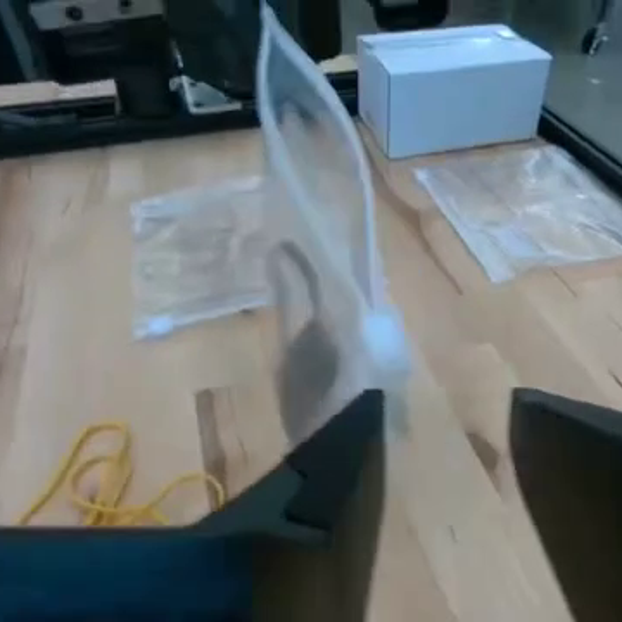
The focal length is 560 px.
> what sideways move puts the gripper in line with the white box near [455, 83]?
0.04m right
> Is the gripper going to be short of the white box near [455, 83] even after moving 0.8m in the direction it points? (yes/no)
No
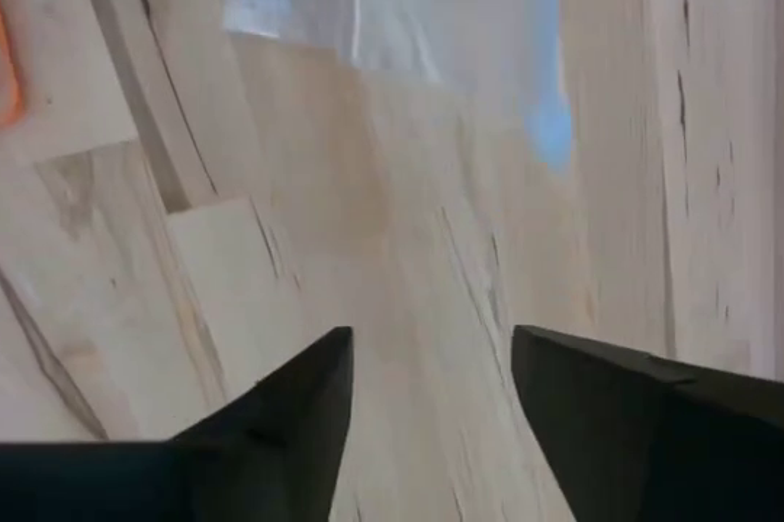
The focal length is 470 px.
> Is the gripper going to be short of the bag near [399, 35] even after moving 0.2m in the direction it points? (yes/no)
No
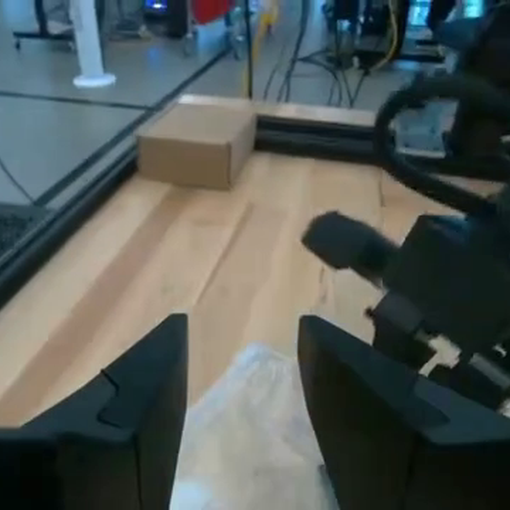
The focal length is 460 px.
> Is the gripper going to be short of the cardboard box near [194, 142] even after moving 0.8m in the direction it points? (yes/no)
No
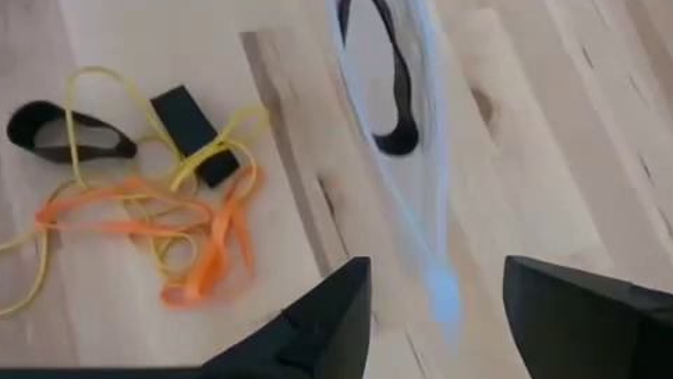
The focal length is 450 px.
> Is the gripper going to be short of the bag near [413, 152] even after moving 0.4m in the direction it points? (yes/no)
No
